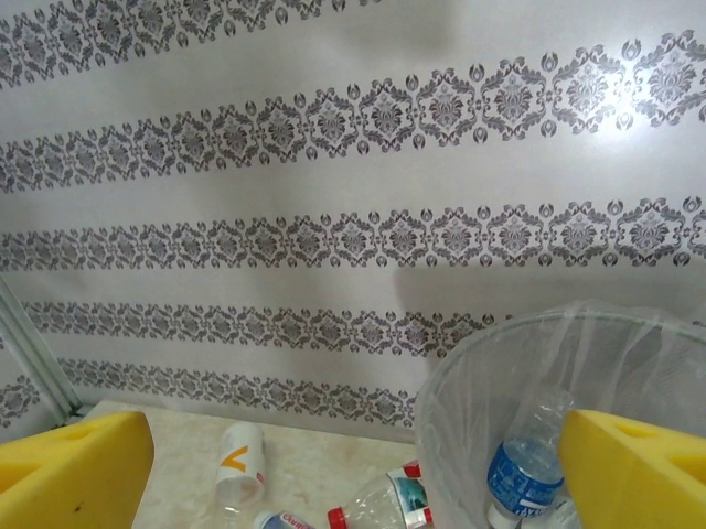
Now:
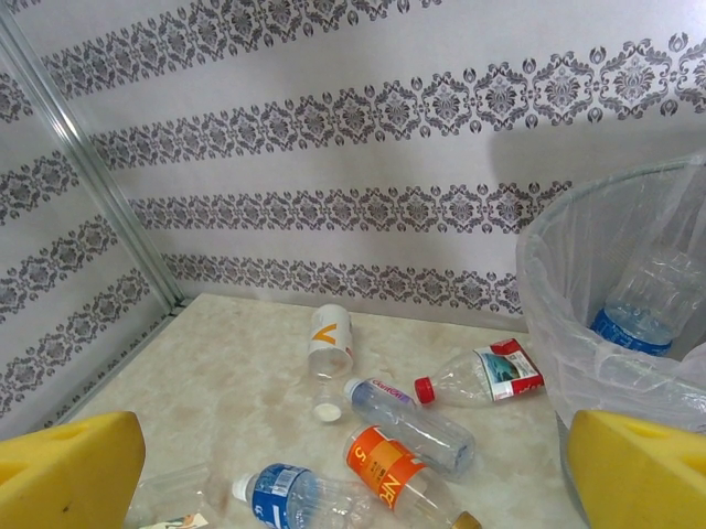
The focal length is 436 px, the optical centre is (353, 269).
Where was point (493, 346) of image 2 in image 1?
[406, 467]
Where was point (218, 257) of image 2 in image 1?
[123, 364]
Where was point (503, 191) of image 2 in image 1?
[410, 318]
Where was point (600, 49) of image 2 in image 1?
[485, 208]
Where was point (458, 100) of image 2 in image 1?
[364, 238]
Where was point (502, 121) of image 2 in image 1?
[405, 259]
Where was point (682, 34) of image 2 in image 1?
[548, 205]
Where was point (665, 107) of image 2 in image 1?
[542, 259]
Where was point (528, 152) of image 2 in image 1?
[430, 287]
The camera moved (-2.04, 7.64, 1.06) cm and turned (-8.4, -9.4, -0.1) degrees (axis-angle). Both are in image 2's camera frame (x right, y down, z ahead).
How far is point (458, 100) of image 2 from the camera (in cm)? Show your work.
Match in image 1: (364, 238)
Lens distortion: small
Corrected for the turn = (364, 238) rotated by (8.4, 9.4, 0.1) degrees = (438, 171)
Shift in y = 171 - 100 = 71 px
Pixels from centre = 171 - 269 = -98 px
Depth = (focal length * move down - pixels from centre * move ahead) / shift = (436 * 7.64 - (-98) * 1.06) / 71 = (3331.04 - (-103.88)) / 71 = 3434.92 / 71 = 48.4 cm
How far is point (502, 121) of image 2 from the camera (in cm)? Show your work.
Match in image 1: (405, 259)
Lens distortion: small
Corrected for the turn = (405, 259) rotated by (8.4, 9.4, 0.1) degrees = (481, 193)
Shift in y = 193 - 121 = 72 px
Pixels from centre = 193 - 269 = -76 px
Depth = (focal length * move down - pixels from centre * move ahead) / shift = (436 * 7.64 - (-76) * 1.06) / 72 = (3331.04 - (-80.56)) / 72 = 3411.6 / 72 = 47.4 cm
